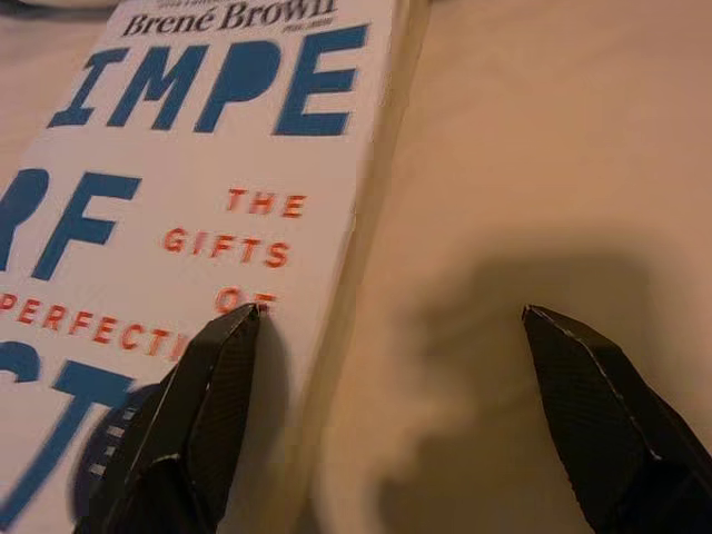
Please tell me the depth of the surface at (96, 149) as seen from the camera.
15.2 cm
At what distance from the camera does the surface at (138, 357) appear?
11.4 cm
Is the surface at (61, 445) or is the surface at (235, 374) the farther one from the camera?
the surface at (61, 445)
Along the viewing direction, how far away is the surface at (275, 396)?
9.9 cm
How far apart are the surface at (135, 462) and the surface at (138, 357) in real space, point to point?
5.5 cm
Estimate how far from the lens the surface at (135, 462) is.
6.5 cm
Find the distance between the surface at (684, 505) and the camera.
6.5 cm
